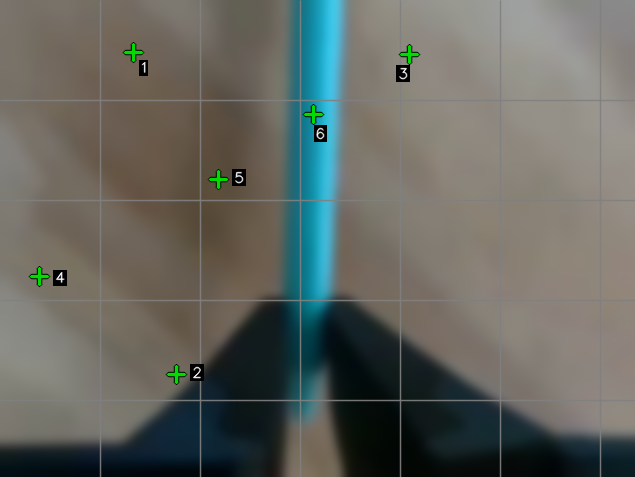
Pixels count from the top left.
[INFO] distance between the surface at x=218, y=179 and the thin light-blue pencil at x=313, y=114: 3.5 cm
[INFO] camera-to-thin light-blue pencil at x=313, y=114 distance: 9.4 cm
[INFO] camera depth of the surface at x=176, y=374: 13.0 cm
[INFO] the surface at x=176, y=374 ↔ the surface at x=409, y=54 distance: 8.6 cm
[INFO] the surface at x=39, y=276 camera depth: 11.9 cm
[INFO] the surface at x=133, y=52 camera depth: 11.1 cm
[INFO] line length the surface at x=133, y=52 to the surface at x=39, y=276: 5.1 cm
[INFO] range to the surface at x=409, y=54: 12.2 cm
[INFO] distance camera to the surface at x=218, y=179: 12.1 cm
